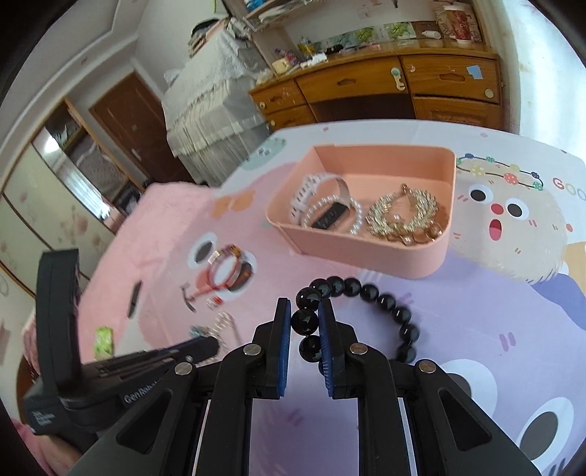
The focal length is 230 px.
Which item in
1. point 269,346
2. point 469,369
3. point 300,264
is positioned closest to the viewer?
point 269,346

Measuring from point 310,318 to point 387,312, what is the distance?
0.082 meters

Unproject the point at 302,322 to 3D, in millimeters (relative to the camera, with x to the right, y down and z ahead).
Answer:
(0, 36, 112)

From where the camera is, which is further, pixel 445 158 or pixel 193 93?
pixel 193 93

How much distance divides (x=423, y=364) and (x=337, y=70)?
0.961m

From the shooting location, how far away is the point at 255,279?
249 millimetres

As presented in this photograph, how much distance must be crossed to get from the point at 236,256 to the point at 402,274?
202 millimetres

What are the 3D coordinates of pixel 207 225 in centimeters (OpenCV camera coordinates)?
(-17.2, -4.7, 38.1)

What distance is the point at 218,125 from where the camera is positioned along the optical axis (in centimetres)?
123.0

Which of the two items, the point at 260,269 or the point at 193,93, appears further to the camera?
the point at 193,93

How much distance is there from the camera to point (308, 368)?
0.166m

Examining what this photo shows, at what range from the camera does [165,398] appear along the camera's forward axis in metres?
0.048

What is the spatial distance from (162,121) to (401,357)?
3785 millimetres

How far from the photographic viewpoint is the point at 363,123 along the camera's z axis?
1.152ft

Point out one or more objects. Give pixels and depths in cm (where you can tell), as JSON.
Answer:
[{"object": "white watch", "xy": [321, 203], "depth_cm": 26.3}, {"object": "pink box", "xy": [366, 253], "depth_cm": 17.0}, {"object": "black bead bracelet", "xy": [366, 297]}]

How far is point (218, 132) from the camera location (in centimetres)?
130.0

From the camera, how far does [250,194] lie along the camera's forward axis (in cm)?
36.7

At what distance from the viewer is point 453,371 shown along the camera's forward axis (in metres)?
0.114
